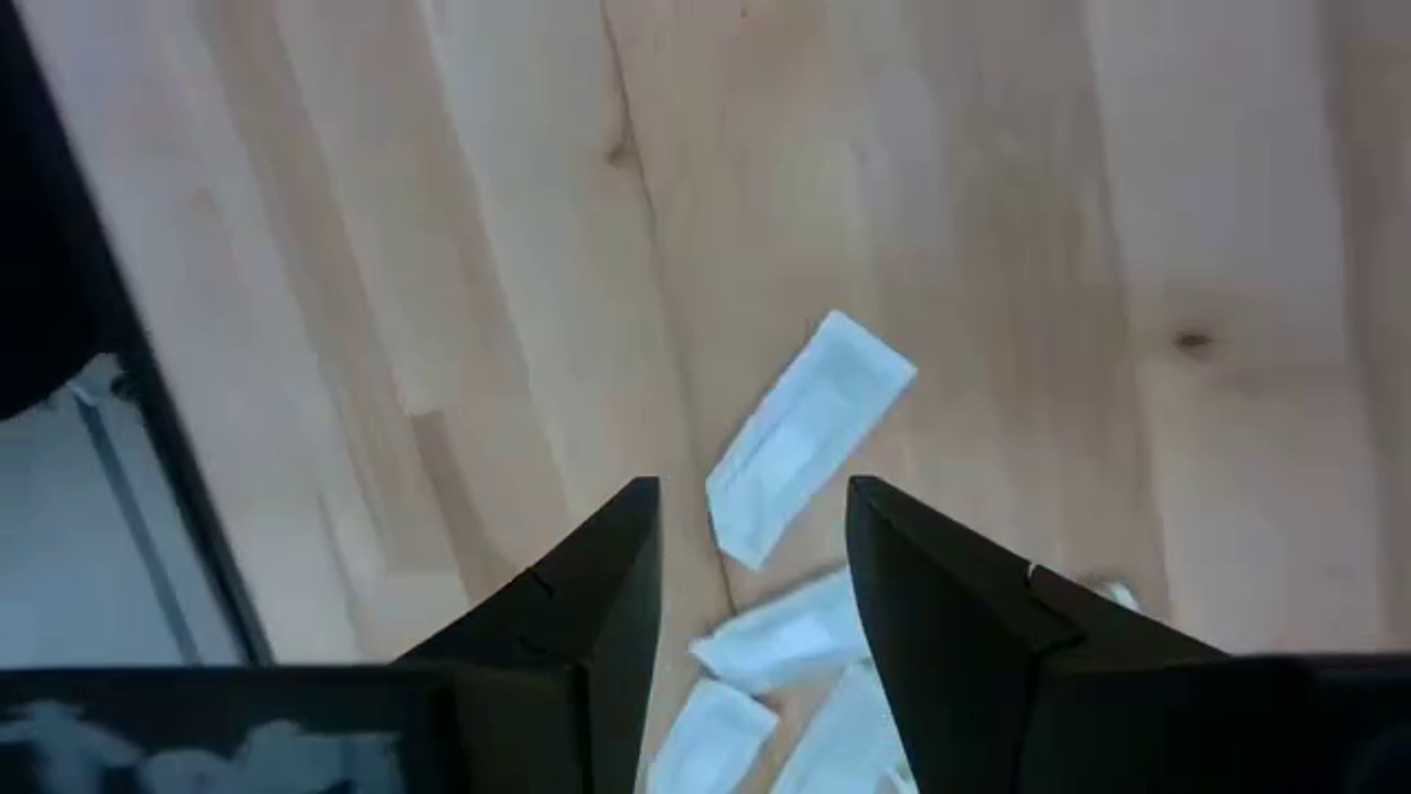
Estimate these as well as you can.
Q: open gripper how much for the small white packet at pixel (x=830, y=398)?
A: 0.021 m
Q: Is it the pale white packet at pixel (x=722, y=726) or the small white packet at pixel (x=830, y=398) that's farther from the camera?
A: the pale white packet
